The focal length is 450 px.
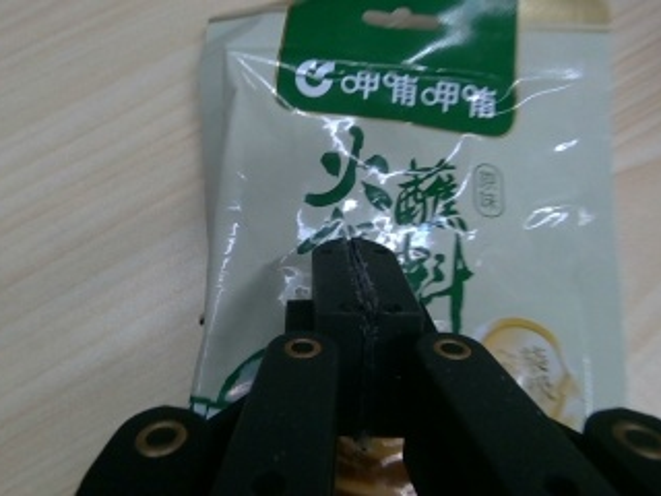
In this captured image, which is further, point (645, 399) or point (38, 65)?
point (38, 65)

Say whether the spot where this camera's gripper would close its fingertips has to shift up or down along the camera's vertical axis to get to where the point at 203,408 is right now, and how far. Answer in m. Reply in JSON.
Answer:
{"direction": "down", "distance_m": 0.027}

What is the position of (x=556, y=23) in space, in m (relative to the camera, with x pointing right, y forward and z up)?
(0.074, 0.150, 0.074)

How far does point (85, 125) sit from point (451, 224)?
125 mm

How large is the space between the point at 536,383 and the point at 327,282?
64mm

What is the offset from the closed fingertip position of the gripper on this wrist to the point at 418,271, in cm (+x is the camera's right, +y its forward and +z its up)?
(1.9, 0.9, 0.1)

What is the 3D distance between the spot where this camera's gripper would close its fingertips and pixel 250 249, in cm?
2.9

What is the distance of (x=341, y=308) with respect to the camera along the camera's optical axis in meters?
0.08

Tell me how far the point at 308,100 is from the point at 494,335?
0.09 m

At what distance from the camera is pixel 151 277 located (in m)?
0.13

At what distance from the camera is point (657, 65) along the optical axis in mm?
150

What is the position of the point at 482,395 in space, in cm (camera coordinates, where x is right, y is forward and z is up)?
(2.0, 6.1, -2.0)

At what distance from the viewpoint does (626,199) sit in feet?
0.45

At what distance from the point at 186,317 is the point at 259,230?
0.108 ft

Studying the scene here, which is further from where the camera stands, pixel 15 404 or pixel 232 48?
pixel 232 48

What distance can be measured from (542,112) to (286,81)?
79 millimetres

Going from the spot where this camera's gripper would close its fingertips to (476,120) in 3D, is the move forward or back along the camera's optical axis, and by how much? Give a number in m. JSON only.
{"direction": "forward", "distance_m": 0.024}

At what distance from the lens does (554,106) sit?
0.14 metres

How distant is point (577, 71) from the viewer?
146 mm

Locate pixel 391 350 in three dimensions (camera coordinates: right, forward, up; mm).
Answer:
(10, 78, -18)

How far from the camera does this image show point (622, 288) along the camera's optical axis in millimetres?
128

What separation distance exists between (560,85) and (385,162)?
0.208ft

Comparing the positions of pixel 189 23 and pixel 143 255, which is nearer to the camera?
pixel 143 255

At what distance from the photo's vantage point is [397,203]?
129 millimetres

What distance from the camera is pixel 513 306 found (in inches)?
4.74
